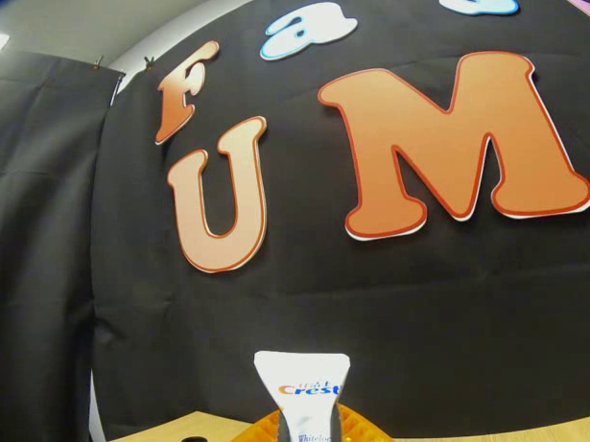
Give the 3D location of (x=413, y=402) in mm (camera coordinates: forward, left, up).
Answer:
(368, -186, -311)

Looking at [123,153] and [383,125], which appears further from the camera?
[123,153]

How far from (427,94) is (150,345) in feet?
2.768

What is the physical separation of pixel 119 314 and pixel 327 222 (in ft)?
2.080

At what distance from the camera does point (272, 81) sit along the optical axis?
0.594m

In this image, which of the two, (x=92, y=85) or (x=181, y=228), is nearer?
(x=181, y=228)

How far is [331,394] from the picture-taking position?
0.115 metres

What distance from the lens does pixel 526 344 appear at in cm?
29.5

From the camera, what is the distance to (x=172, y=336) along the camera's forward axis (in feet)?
2.111

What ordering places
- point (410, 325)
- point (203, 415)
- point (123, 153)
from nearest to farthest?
point (410, 325)
point (203, 415)
point (123, 153)

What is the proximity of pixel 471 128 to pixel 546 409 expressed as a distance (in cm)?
49.0

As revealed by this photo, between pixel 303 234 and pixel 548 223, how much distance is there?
38.4cm

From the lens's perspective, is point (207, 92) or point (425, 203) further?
point (207, 92)

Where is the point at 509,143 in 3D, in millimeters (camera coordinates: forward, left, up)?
(339, -294, 142)

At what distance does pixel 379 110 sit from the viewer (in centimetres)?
45.6

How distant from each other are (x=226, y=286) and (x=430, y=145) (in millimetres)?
477

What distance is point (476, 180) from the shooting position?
0.365 metres

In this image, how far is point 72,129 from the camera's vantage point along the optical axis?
823 mm

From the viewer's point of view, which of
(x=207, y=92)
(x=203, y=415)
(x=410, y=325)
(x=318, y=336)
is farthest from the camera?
(x=207, y=92)

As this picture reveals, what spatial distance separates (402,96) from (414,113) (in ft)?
0.143

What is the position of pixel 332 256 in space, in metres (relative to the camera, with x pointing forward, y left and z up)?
(0.479, -0.059, -0.063)

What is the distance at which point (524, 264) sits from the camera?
31.8cm

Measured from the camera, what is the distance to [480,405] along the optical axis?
1.014 ft
